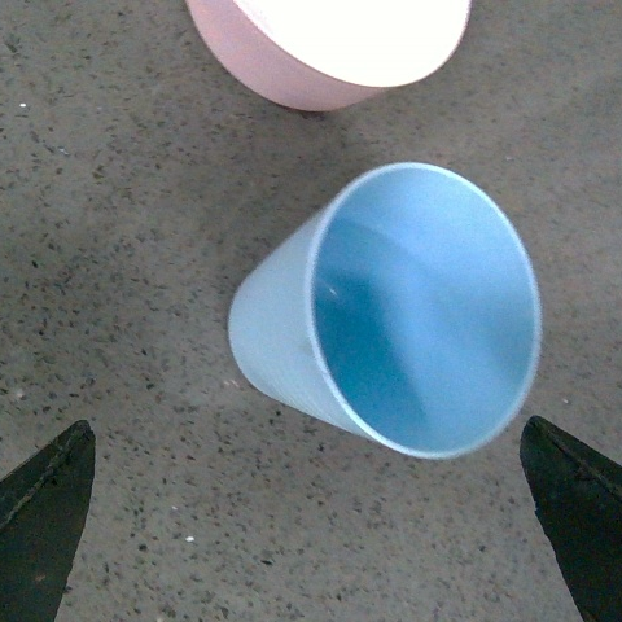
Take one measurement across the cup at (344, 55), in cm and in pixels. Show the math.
True size ≈ 8.9 cm
Edge pixels: (214, 55), (450, 55)
Size in pixels = 450 - 214 = 236 px
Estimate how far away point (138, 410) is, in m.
0.176
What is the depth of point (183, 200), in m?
0.192
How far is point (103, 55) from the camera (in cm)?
18.6
